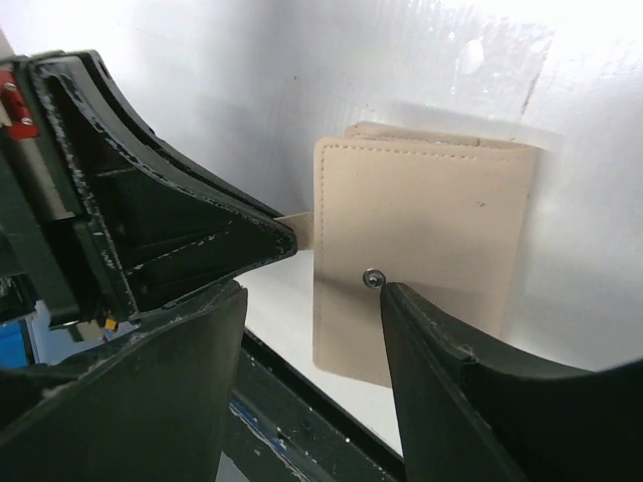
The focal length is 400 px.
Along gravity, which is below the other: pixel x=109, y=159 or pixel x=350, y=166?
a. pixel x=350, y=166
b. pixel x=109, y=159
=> a.
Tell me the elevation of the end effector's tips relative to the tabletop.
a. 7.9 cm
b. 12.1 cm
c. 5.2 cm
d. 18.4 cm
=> c.
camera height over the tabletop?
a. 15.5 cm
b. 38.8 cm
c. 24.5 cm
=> a.
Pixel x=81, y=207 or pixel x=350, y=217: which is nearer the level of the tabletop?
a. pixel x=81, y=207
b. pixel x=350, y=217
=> b.
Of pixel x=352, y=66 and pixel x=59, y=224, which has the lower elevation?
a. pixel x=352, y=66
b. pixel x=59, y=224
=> a.
